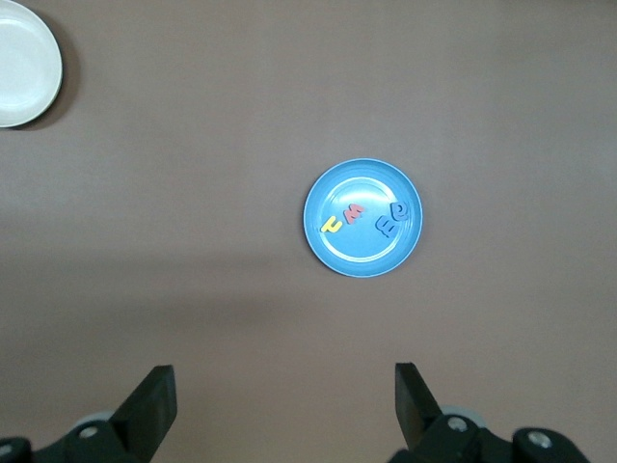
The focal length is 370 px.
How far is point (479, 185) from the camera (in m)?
0.64
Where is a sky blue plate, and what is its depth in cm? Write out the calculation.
Pixel: (362, 207)
Endpoints: (362, 158), (362, 277)
Apparent span = 277 - 158 = 119 px
Real span ≈ 19.8 cm
Distance = focal length * real span / apparent span = 370 * 19.8 / 119 = 61.6 cm
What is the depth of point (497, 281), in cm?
65.3
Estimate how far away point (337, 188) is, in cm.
63.1
